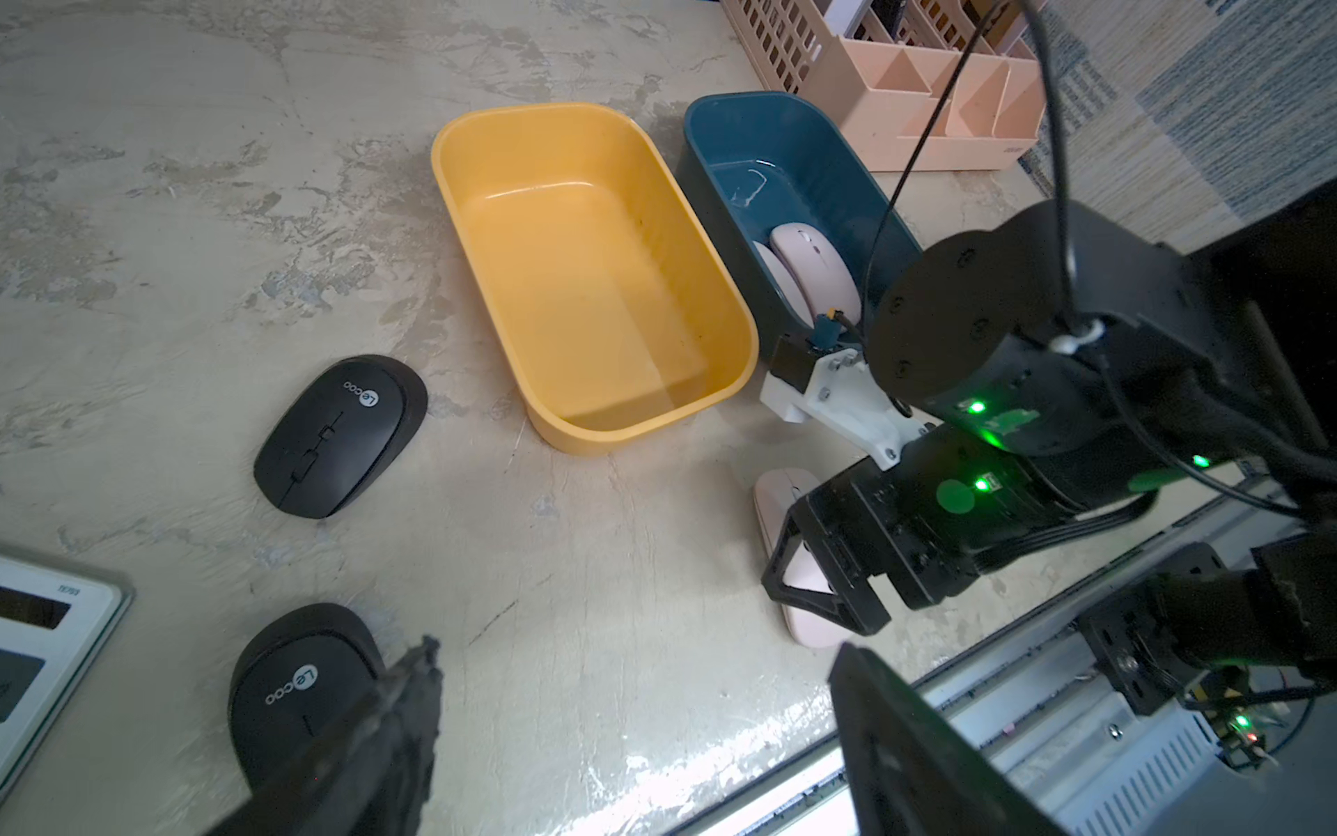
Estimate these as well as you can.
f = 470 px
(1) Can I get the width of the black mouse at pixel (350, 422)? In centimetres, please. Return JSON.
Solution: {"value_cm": 6.1}
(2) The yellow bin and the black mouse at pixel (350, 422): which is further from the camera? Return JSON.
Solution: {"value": "yellow bin"}
